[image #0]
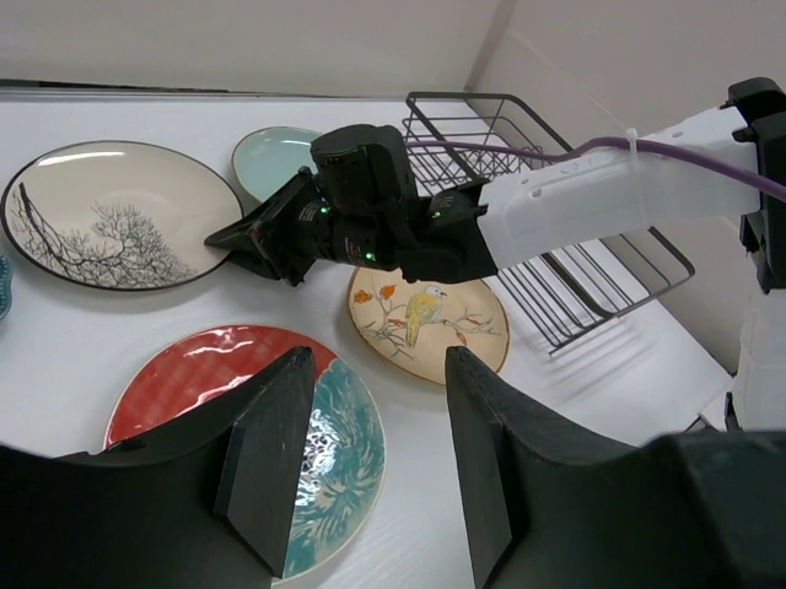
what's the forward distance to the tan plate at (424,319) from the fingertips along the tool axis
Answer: About 24.5 cm.
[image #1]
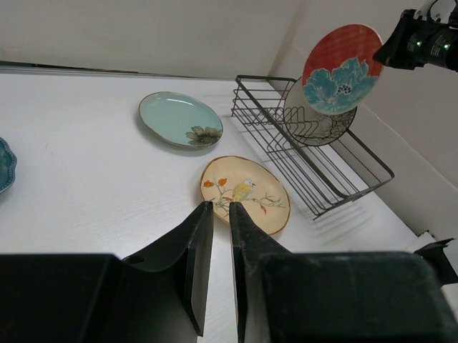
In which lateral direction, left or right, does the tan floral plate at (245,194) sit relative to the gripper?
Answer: Right.
